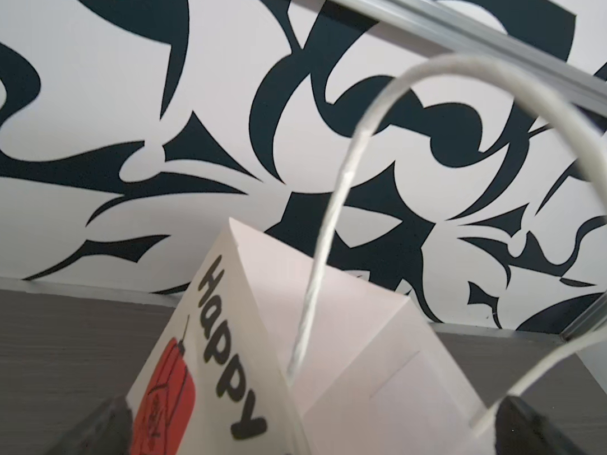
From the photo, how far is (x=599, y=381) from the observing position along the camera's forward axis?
776 mm

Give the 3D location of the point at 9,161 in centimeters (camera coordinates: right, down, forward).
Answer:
(-30.1, -6.4, 38.6)

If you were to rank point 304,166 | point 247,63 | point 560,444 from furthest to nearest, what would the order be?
point 304,166 → point 247,63 → point 560,444

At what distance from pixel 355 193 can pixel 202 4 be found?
0.274 meters

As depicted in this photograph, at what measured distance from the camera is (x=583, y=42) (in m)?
0.416

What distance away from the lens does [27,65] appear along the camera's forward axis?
0.335 meters

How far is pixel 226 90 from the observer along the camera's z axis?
0.382m

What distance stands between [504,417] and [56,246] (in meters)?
0.506

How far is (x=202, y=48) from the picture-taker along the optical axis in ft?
1.159

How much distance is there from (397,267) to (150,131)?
404mm

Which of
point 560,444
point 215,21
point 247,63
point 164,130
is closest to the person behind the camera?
point 560,444

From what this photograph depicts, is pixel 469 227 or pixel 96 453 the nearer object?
pixel 96 453

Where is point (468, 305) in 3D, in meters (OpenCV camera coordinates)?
(0.305, 0.133, 0.696)

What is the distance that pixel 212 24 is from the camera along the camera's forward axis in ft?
1.121

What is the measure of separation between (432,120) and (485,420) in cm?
31.3

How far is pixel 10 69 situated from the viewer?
335 millimetres

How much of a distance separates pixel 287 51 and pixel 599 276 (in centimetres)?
73.7

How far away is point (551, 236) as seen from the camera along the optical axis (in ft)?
2.064

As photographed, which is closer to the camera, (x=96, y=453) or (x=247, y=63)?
(x=96, y=453)

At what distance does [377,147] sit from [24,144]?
38.3cm

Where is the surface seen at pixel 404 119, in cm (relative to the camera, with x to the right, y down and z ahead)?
(12.2, -12.2, 44.2)

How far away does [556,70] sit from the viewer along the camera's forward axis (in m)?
0.394

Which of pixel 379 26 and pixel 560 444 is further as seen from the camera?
pixel 379 26
